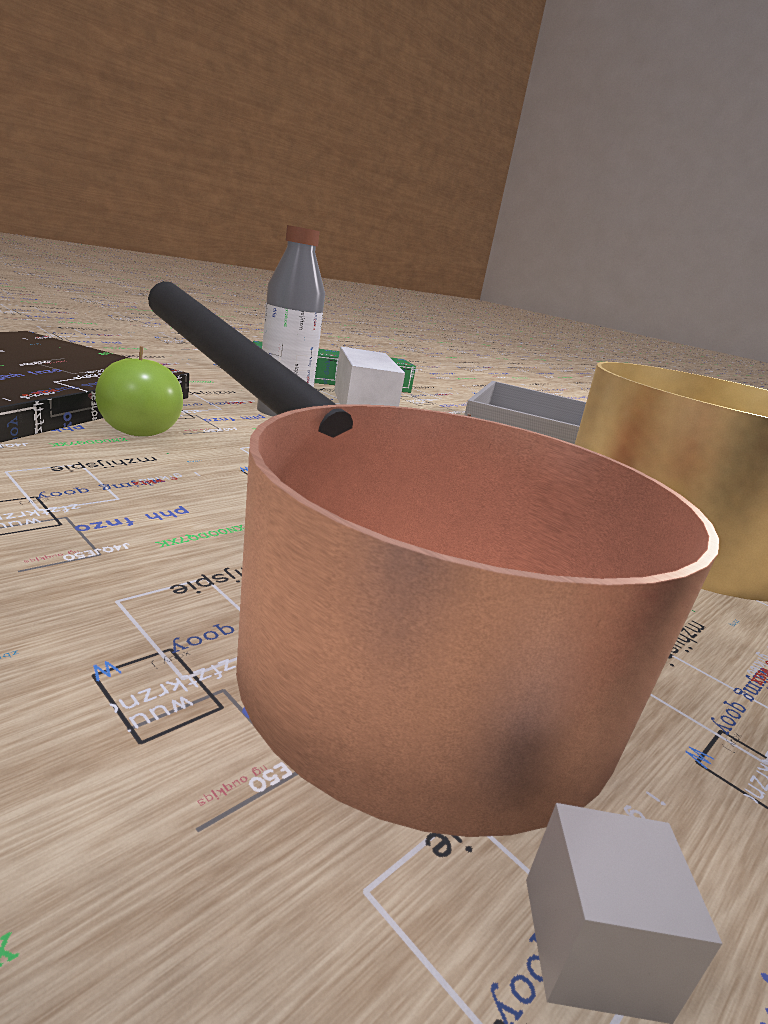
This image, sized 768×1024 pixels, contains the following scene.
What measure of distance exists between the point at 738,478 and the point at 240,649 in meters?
0.31

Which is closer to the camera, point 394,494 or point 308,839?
point 308,839

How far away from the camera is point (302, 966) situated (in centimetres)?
14.6

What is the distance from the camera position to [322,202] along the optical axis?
10.579ft

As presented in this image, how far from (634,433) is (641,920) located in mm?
313

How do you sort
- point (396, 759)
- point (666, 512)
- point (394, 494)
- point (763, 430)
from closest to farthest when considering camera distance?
point (396, 759)
point (666, 512)
point (394, 494)
point (763, 430)

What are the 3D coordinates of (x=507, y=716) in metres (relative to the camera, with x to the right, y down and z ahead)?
(0.035, 0.057, 0.167)

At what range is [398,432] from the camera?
0.30m

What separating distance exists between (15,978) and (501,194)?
474.8 centimetres

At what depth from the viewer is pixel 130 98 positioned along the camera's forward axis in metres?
2.43

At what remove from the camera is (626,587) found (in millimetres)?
155

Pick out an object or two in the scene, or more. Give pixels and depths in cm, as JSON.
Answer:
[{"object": "bottle", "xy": [295, 308], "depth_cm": 55.0}, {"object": "pot", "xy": [437, 638], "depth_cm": 15.8}]

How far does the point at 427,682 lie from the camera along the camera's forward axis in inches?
6.47

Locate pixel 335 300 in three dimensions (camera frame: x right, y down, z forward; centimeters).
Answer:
(-16.8, -73.2, 206.3)

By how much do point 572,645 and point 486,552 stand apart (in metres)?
0.16

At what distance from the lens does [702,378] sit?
52.1 centimetres

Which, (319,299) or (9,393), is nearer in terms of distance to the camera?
(9,393)

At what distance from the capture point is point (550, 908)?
0.16 meters
